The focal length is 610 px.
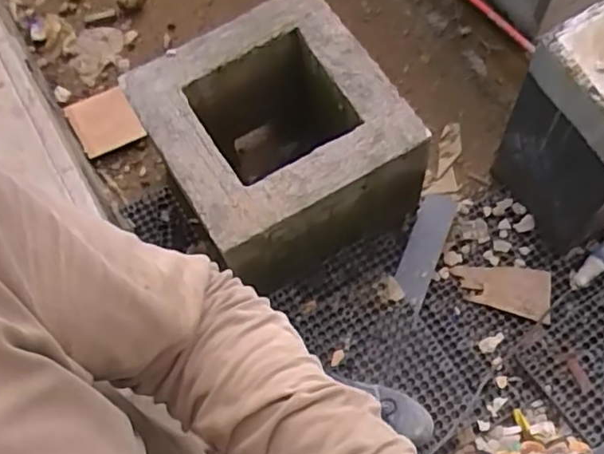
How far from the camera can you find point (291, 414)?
0.32 metres

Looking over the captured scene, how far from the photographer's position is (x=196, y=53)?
1400 millimetres

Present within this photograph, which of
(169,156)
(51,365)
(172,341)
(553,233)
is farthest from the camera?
(553,233)

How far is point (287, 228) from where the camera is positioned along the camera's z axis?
4.188 feet

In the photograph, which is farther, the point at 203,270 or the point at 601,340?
the point at 601,340

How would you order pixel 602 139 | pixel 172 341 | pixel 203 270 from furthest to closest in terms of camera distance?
1. pixel 602 139
2. pixel 203 270
3. pixel 172 341

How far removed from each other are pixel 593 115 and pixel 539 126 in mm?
191

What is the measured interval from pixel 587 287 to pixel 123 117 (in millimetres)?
1320

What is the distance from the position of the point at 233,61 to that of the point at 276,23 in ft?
0.41

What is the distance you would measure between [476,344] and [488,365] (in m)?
0.06

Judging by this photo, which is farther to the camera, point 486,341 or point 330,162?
point 486,341

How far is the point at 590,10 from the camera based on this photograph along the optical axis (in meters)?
1.21

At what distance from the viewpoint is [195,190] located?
1258 mm

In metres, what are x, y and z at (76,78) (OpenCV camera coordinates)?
(-0.665, -0.431, 1.906)

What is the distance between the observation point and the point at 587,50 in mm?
1178

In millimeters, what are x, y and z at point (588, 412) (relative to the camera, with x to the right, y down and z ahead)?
(649, 420, 1309)

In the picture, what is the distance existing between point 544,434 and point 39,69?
171.4cm

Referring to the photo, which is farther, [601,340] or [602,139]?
[601,340]

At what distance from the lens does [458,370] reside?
1388 mm

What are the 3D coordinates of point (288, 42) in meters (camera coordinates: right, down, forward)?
(-0.027, -0.406, 1.421)

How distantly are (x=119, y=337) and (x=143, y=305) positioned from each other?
0.02 meters

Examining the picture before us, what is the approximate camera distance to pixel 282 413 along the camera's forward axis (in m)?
0.33

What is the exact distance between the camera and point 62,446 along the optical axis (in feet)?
0.80
